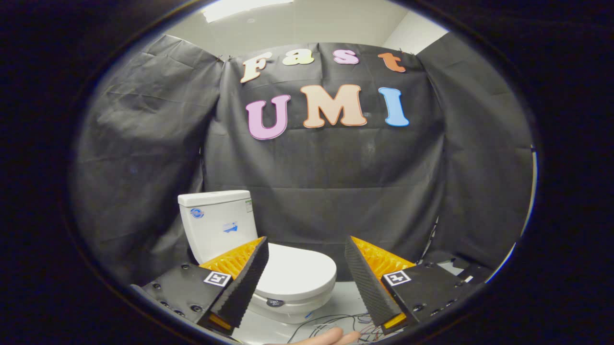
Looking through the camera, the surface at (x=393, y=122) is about 0.753 meters away.
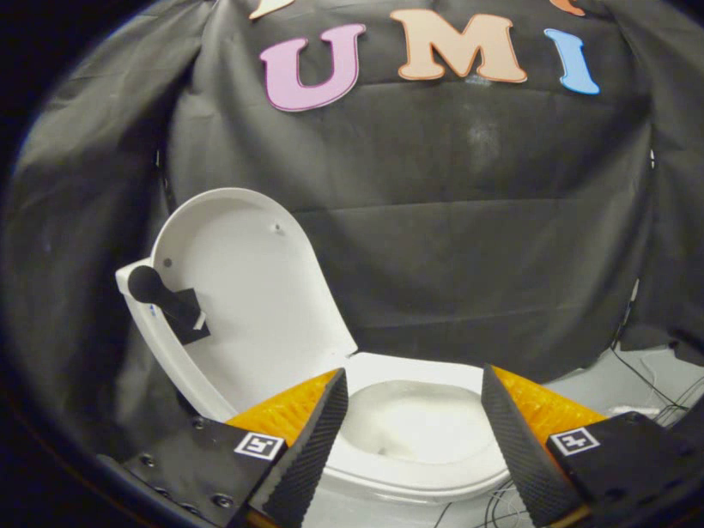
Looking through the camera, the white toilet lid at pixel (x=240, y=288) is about 0.447 meters away.
